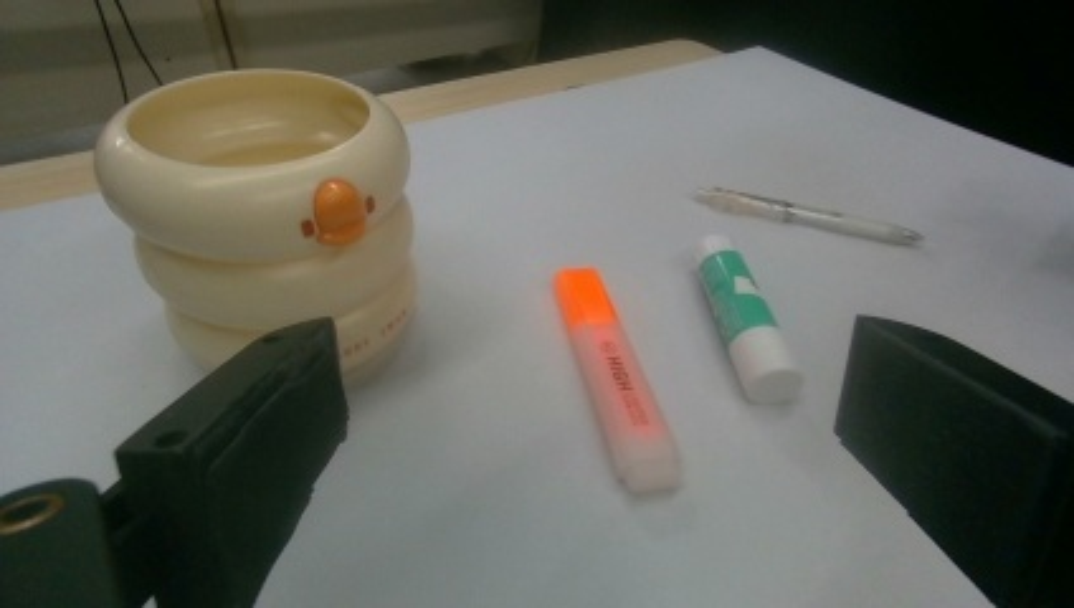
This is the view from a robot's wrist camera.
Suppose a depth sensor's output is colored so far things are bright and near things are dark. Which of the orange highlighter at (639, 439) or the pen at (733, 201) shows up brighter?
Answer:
The pen
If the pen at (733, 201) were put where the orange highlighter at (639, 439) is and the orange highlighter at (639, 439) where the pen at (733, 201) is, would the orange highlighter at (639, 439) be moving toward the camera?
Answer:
No
